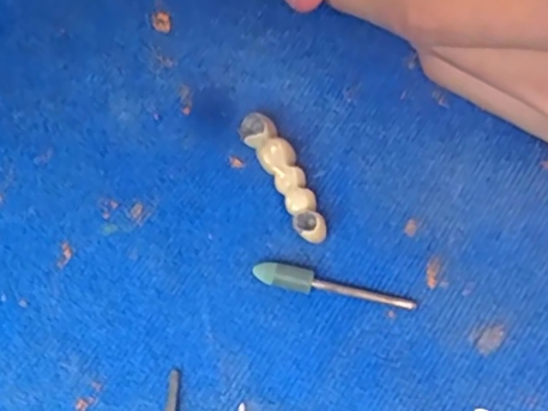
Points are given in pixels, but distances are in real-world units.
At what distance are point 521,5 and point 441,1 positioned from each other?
0.016m

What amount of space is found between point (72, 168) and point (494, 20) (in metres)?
0.109

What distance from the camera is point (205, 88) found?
185mm

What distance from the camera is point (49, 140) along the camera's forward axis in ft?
0.583

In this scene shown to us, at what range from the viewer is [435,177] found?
0.591ft

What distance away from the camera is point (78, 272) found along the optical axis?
167 millimetres

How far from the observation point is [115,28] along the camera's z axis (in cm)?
18.9

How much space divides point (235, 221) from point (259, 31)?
5.7 cm

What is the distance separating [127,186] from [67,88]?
0.034 meters

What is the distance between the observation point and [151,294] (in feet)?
0.545

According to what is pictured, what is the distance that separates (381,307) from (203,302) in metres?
0.045

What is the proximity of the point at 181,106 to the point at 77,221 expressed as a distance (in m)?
0.042

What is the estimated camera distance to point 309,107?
7.28 inches

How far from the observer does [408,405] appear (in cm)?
16.1

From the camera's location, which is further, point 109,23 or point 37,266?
point 109,23

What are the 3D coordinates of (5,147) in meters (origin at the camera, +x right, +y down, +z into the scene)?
(-0.071, -0.015, 0.177)

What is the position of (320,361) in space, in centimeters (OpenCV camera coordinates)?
(1.2, 3.8, 16.3)

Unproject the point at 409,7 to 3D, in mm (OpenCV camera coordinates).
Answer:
(30, -43, 147)

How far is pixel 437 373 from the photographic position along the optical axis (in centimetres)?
16.4

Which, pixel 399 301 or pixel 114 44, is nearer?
pixel 399 301
